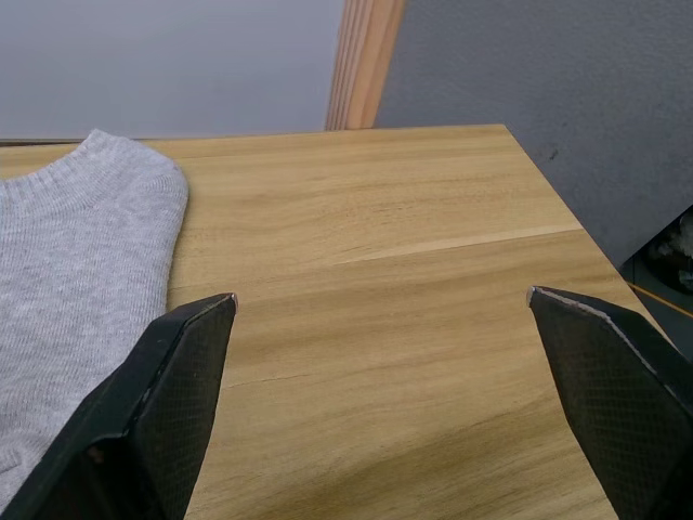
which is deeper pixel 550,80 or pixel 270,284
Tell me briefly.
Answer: My answer is pixel 550,80.
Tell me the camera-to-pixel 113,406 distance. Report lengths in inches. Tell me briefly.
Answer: 2.4 inches from the camera.
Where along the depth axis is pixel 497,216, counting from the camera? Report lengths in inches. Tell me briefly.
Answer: 8.4 inches.
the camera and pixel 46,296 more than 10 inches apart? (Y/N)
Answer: N
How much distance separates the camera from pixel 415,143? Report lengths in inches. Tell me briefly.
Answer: Pixel 415,143 sits about 9.3 inches away.
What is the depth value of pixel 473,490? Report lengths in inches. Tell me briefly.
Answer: Estimated at 5.2 inches.
